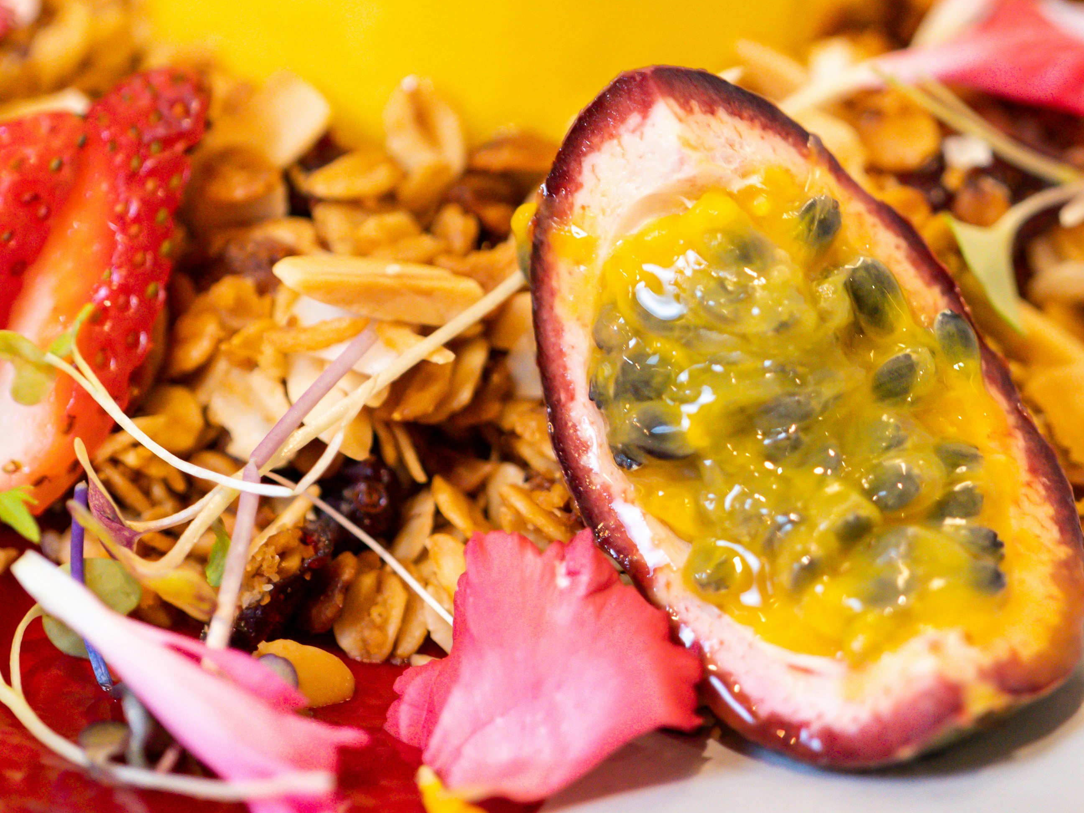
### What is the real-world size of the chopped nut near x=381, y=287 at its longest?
0.7 inches

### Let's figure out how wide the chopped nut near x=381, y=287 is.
0.2 inches

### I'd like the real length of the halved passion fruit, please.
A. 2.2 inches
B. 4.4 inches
A

